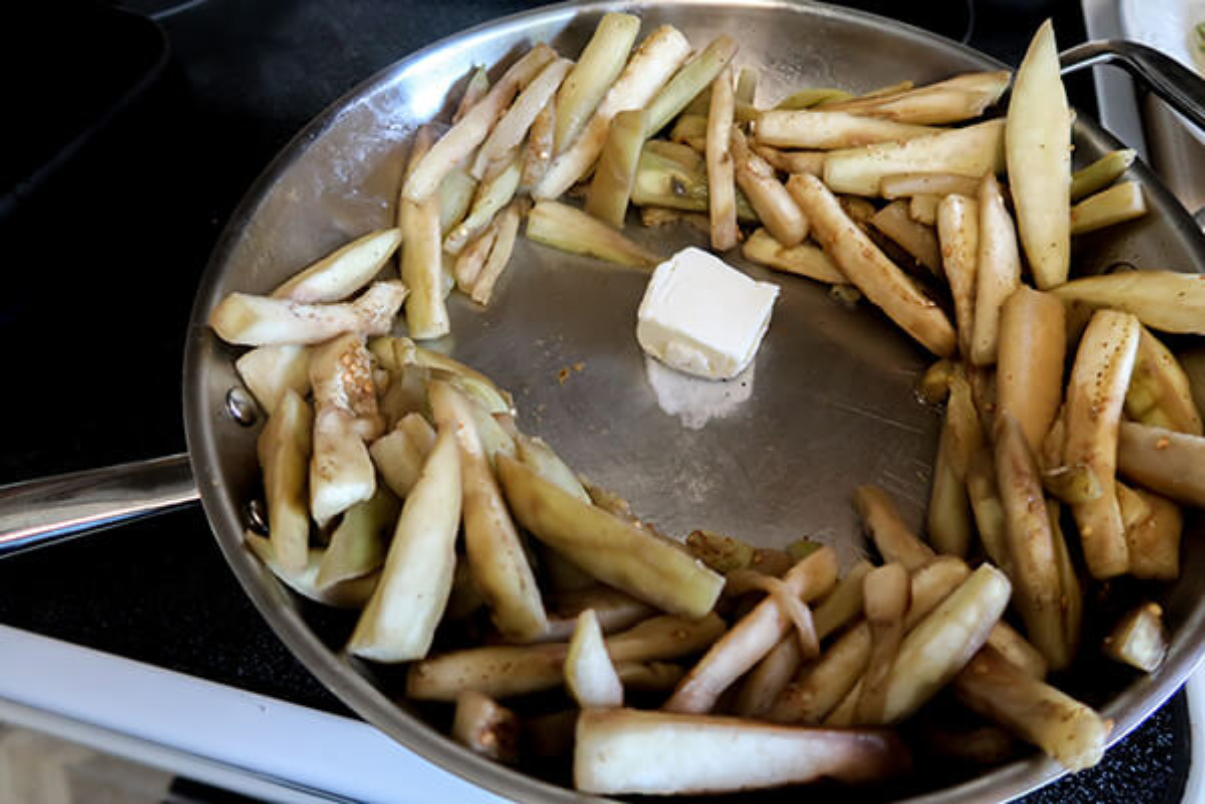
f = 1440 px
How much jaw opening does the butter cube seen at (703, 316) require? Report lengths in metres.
0.037m
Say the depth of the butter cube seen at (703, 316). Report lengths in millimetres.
415mm
